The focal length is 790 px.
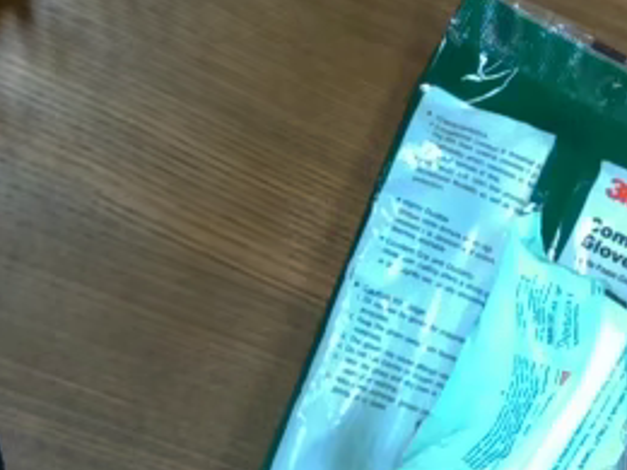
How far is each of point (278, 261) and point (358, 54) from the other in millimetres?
84

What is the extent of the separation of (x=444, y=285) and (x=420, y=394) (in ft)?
0.13

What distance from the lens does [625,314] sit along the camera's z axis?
254mm

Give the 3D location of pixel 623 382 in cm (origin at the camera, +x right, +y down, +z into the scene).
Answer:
(10.1, 4.9, 24.8)

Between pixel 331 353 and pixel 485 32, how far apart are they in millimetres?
130

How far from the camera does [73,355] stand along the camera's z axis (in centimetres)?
28.8

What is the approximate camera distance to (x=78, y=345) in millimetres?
289

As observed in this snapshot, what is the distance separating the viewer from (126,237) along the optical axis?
0.29 metres

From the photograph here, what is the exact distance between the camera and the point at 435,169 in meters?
0.28

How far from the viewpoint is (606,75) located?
28.6 centimetres

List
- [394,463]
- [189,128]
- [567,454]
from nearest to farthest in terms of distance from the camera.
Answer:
1. [567,454]
2. [394,463]
3. [189,128]

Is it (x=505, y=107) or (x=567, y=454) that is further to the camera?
(x=505, y=107)

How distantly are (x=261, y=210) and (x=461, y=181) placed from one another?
0.07 m

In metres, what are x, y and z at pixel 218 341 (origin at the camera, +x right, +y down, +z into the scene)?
(-0.032, 0.037, 0.290)

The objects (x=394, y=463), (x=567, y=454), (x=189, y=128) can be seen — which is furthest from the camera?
(x=189, y=128)

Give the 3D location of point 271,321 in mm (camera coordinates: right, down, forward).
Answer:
(-14, 31, 291)

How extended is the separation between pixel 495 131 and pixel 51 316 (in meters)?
0.17

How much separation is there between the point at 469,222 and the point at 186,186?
4.04 inches

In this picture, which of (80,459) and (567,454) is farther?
(80,459)

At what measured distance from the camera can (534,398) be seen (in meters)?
0.24

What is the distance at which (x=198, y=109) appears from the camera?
0.29 meters

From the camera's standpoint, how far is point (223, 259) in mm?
292

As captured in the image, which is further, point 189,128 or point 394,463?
point 189,128
